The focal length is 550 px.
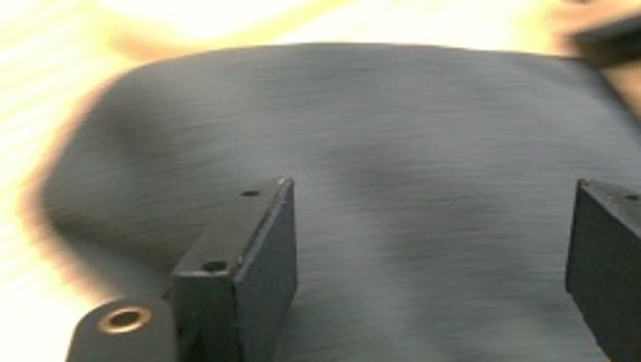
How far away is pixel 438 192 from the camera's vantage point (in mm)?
185

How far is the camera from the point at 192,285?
0.07m

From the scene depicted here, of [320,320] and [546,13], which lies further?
[546,13]

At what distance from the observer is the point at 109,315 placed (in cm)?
7.0

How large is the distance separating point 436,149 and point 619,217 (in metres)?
0.12

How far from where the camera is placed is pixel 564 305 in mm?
169

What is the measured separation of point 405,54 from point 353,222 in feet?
0.30

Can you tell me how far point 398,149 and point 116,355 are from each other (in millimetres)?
145

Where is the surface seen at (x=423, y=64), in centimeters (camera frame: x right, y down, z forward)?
(4.4, -5.0, 23.0)

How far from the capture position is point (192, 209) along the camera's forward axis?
17.5cm

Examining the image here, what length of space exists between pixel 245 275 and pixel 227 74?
0.488 ft

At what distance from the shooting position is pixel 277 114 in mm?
201

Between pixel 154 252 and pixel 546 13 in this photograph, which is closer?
pixel 154 252

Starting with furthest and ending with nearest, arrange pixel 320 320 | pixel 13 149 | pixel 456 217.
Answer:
pixel 13 149, pixel 456 217, pixel 320 320

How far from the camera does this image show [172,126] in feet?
0.62

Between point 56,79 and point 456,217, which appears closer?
point 456,217

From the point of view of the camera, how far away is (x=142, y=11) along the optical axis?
24.4cm

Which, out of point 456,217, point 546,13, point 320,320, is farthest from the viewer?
point 546,13

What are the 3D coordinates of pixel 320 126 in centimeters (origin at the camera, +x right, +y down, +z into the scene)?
(0.1, -2.0, 20.0)

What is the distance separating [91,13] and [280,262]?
21.7 centimetres

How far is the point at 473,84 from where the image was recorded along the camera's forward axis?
0.23 meters

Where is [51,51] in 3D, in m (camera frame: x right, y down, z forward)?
(-0.115, -0.056, 0.250)

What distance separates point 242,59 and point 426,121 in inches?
2.97
